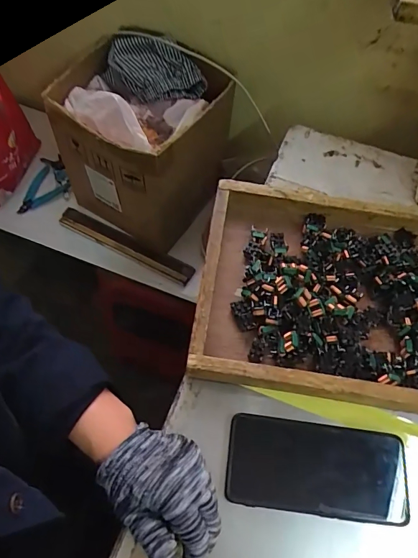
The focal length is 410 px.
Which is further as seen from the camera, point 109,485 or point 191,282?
point 191,282

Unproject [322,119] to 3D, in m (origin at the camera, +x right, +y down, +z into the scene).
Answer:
(0.288, -0.403, 1.048)

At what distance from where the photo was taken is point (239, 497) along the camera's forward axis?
0.362 m

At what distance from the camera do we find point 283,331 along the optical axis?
429 mm

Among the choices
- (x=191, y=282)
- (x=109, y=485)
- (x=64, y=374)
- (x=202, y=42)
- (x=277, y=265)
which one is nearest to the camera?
(x=109, y=485)

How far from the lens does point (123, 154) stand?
1.907 feet

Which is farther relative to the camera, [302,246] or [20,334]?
[302,246]

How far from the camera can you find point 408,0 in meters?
0.353

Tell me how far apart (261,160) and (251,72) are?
200 mm

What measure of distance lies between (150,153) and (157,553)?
461 millimetres

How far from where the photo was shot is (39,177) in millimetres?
876

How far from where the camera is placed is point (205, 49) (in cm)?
62.4

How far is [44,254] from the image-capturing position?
31.38 inches

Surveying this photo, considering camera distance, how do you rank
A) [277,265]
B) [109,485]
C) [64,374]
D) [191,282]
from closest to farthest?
[109,485] < [64,374] < [277,265] < [191,282]

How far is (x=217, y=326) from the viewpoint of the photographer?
1.474ft

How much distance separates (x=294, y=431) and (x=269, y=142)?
1.692 feet

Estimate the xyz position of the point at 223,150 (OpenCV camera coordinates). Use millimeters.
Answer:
(25, -220, 708)

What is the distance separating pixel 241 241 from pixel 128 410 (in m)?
0.236

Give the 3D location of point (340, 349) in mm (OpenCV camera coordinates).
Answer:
(134, 71, 422)

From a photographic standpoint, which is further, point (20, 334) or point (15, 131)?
point (15, 131)

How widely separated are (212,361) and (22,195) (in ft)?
2.249

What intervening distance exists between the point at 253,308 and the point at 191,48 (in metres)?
0.449

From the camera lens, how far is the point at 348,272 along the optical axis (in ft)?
1.550
